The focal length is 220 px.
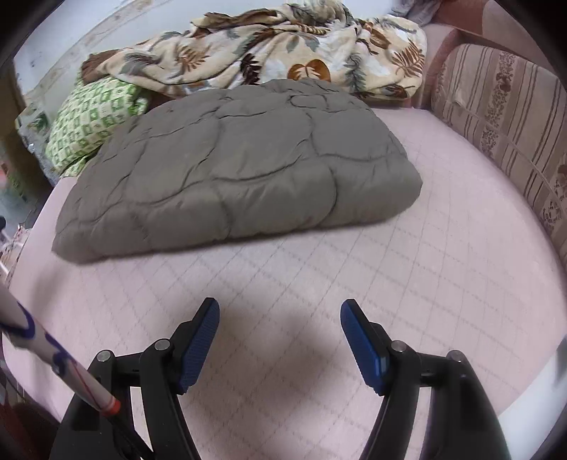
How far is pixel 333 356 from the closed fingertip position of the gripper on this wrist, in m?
0.079

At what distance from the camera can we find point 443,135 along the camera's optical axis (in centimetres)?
38.1

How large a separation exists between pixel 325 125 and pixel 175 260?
22.8 cm

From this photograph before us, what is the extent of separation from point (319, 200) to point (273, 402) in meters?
0.177

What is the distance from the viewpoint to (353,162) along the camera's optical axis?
18.2 centimetres

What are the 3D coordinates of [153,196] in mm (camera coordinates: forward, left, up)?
(180, 122, 46)

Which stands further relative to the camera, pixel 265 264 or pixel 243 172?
pixel 265 264

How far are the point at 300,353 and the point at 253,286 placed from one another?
7.9 cm

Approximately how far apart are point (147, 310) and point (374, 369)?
0.228m

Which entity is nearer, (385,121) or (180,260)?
(180,260)

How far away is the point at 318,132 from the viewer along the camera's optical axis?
194mm

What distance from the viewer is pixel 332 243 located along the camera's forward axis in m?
0.233

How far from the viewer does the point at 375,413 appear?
12.6 cm

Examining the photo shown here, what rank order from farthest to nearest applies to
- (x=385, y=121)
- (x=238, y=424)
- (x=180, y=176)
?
(x=385, y=121) → (x=180, y=176) → (x=238, y=424)

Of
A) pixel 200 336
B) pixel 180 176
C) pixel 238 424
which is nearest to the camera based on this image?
pixel 200 336

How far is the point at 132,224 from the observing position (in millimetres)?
188

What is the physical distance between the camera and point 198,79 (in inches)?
16.01

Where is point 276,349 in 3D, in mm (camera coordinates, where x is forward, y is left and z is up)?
(171, 3, -90)

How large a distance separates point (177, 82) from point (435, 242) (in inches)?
24.97

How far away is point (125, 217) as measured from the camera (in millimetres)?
183

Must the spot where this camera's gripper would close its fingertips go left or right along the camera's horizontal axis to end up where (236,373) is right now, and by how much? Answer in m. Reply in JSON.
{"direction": "left", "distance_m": 0.038}

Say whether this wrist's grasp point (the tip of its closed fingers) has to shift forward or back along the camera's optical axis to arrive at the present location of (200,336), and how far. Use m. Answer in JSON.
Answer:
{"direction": "back", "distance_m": 0.046}

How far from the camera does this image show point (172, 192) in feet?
0.592

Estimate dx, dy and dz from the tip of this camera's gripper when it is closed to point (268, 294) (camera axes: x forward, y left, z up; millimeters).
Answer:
(75, 12, -11)

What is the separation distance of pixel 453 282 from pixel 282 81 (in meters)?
0.391

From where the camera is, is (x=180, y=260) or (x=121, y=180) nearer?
(x=121, y=180)

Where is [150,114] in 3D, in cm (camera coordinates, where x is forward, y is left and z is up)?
(28.9, 23.5, 23.5)
